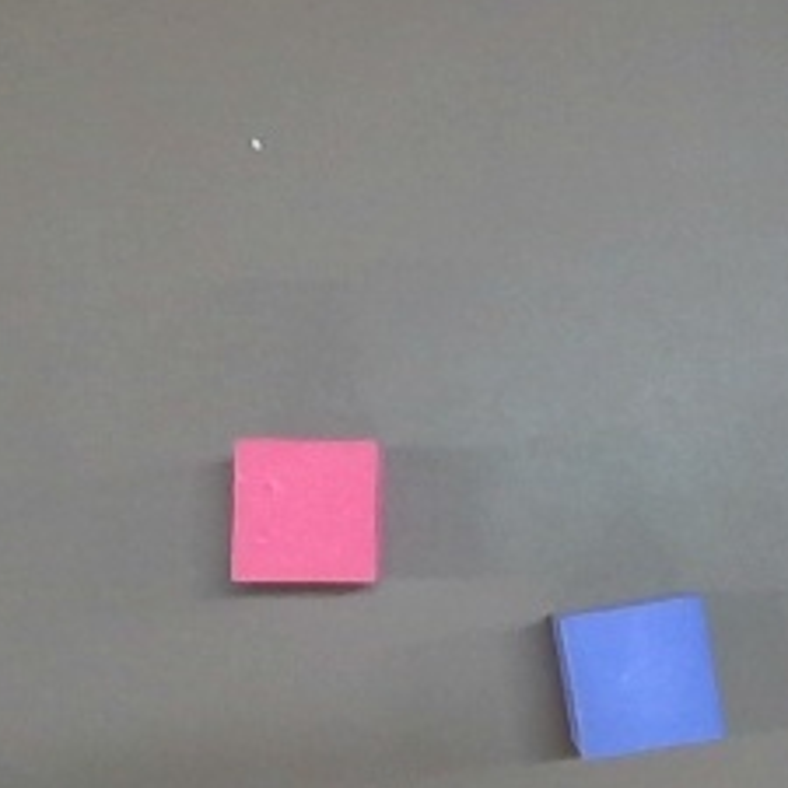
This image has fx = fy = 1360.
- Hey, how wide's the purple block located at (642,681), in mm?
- approximately 60 mm
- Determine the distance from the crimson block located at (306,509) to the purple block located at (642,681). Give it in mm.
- approximately 155 mm
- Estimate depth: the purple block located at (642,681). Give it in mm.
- approximately 558 mm
